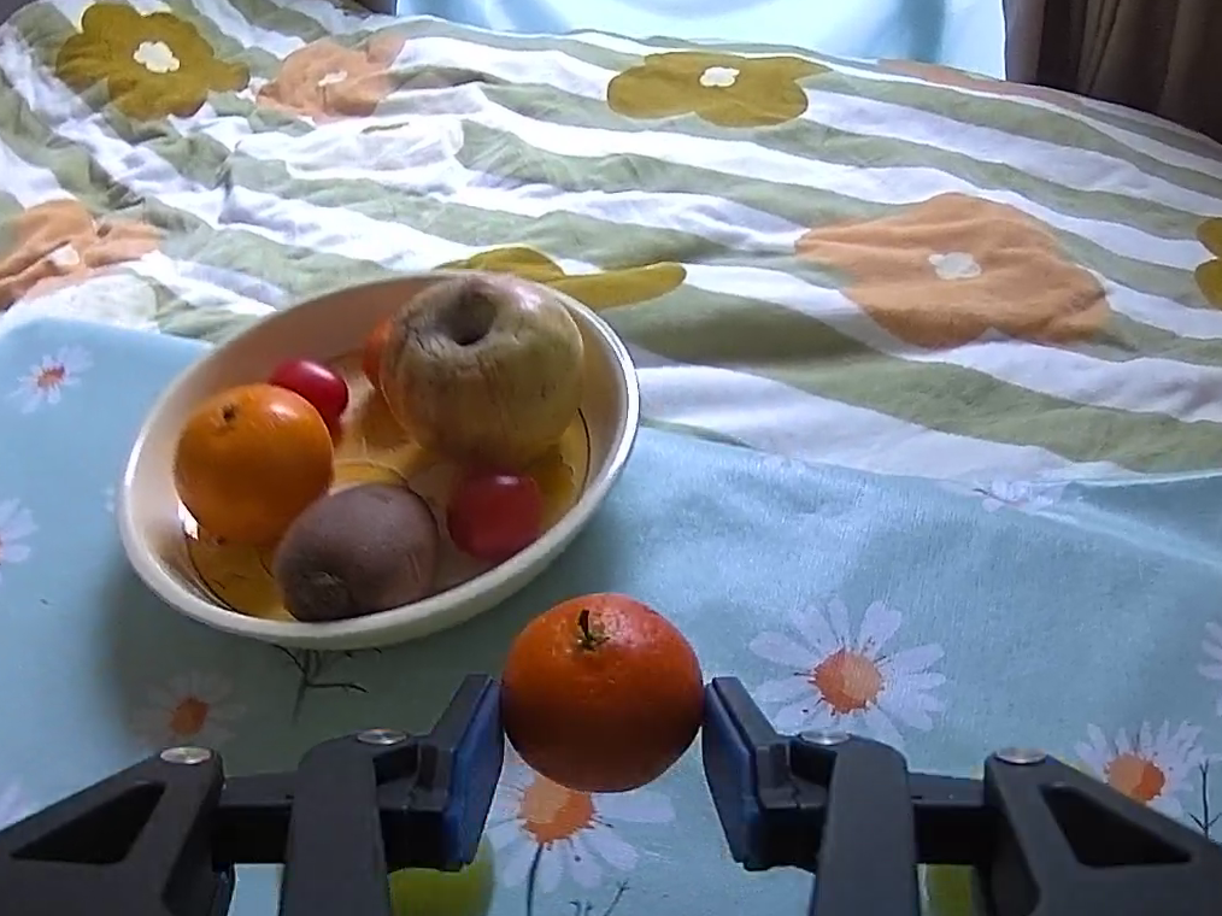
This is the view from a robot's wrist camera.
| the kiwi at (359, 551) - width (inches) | 2.1 |
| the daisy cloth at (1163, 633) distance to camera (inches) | 10.3 |
